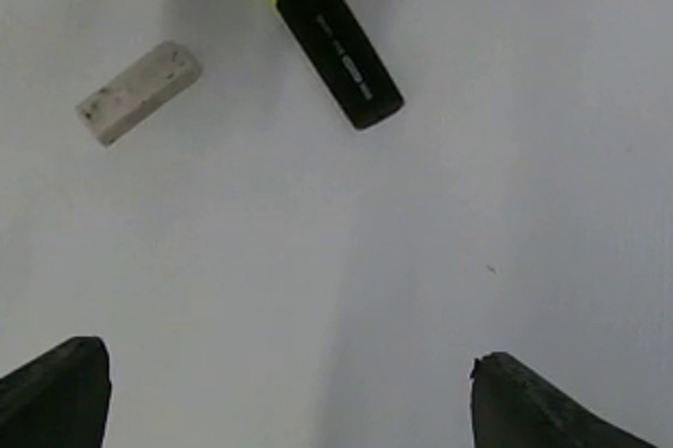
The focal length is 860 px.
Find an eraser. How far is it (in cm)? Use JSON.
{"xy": [167, 68], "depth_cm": 37.9}
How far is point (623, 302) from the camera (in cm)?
31.6
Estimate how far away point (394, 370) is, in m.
0.32
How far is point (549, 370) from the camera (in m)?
0.31
